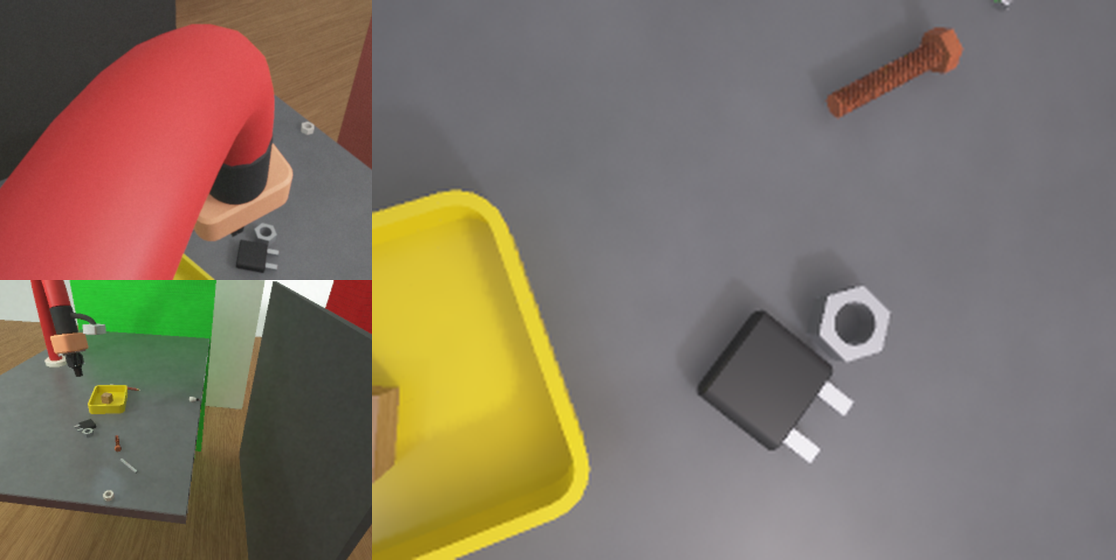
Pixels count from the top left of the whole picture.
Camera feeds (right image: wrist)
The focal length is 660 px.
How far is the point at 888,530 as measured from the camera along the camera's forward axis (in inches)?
10.50

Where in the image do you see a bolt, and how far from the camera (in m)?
(928,56), 0.269 m

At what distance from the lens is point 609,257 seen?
0.24 metres

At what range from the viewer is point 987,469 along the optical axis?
28.0cm

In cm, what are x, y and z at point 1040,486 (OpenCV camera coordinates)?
(12.1, 8.6, 28.6)

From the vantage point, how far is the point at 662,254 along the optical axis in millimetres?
248

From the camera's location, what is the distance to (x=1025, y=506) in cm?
28.4

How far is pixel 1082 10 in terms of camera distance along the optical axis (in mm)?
305

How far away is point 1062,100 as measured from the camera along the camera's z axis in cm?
30.0

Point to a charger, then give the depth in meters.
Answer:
[770, 384], 0.243 meters

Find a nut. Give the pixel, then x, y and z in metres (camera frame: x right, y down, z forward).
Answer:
(865, 332), at (0.046, 0.021, 0.261)

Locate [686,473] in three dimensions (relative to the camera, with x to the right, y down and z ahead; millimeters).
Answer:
(-23, 73, 246)

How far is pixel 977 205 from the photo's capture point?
0.29 metres
